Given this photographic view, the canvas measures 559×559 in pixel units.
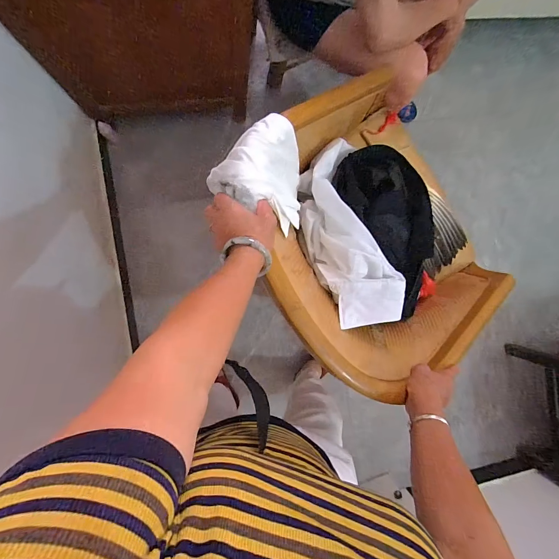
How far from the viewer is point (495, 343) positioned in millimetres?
1523

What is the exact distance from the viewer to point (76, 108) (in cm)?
86.1

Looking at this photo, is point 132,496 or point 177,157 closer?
point 132,496

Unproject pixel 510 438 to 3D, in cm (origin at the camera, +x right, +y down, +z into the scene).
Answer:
(100.4, 69.1, 128.8)

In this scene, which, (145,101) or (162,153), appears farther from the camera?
(162,153)

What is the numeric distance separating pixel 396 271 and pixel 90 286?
843mm

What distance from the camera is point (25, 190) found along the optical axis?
2.243 ft

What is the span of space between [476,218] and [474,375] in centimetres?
74.3

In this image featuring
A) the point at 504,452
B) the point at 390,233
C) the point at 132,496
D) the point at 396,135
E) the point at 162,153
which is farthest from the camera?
the point at 504,452

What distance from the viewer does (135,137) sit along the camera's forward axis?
1081mm

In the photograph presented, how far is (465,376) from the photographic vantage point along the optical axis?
1.389 meters

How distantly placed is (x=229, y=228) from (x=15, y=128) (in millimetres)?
612

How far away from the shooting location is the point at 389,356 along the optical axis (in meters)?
0.591

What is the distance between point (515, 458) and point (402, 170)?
4.583 feet

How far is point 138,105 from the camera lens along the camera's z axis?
1.026 m

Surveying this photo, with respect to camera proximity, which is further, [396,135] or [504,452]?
[504,452]

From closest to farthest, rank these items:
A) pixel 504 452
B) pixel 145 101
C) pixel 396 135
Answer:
pixel 396 135
pixel 145 101
pixel 504 452

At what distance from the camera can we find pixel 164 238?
1275mm

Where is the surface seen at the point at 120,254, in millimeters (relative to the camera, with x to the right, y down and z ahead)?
(-585, -92, 1088)

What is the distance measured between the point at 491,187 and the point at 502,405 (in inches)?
38.76

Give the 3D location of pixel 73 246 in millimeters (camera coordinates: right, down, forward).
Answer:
(-576, -92, 830)

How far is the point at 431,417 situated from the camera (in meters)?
0.465

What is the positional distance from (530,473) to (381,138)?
4.968 feet
